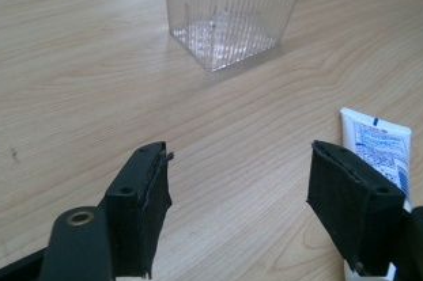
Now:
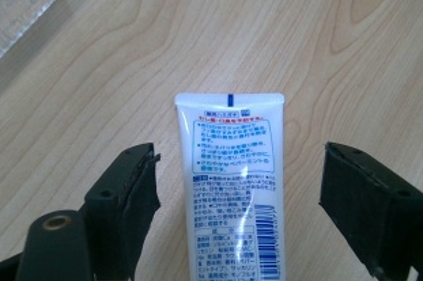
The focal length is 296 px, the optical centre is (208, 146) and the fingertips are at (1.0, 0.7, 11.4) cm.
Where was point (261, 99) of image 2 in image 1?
[396, 128]
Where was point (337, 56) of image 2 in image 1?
out of view
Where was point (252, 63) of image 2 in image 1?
[389, 111]
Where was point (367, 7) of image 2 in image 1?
out of view
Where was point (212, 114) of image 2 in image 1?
[364, 125]
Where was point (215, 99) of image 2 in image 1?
[366, 118]
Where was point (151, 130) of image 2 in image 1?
[319, 123]
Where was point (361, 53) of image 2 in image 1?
out of view
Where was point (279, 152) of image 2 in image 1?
[407, 160]
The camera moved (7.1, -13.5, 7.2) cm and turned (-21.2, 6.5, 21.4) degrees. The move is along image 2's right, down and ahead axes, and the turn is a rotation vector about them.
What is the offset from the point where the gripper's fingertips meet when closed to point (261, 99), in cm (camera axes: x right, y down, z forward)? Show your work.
Match in image 1: (396, 128)
Lens distortion: small
Without the rotation = (396, 128) rotated by (21.2, -6.5, -21.4) degrees = (333, -52)
Shift in y = -52 - 99 = -151 px
Pixels from centre = -52 - 146 = -198 px
Depth = (focal length * move down - pixels from centre * move ahead) / shift = (296 * (-13.5) - (-198) * 7.2) / (-151) = (-3996 - (-1425.6)) / (-151) = -2570.4 / (-151) = 17.0 cm
Right of the camera = (x - centre x) * depth / focal length = (261 - 208) * 17.0 / 296 = 3.0 cm
Down from the camera = (y - centre y) * depth / focal length = (99 - 146) * 17.0 / 296 = -2.7 cm
From the fingertips = (right, down, depth) - fingertips = (3.0, -2.7, 17.0) - (1.0, 0.7, 11.4) = (2.0, -3.4, 5.6) cm
Would the fingertips close on that exact spot? no
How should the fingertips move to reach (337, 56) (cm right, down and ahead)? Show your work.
Match in image 1: out of view, so can't triangulate
Depth: about 18.3 cm
Right of the camera: about 8.1 cm
Down from the camera: about -5.7 cm
From the fingertips = (right, down, depth) - fingertips = (8.1, -5.7, 18.3) - (1.0, 0.7, 11.4) = (7.1, -6.4, 6.9) cm
Would the fingertips close on that exact spot? no
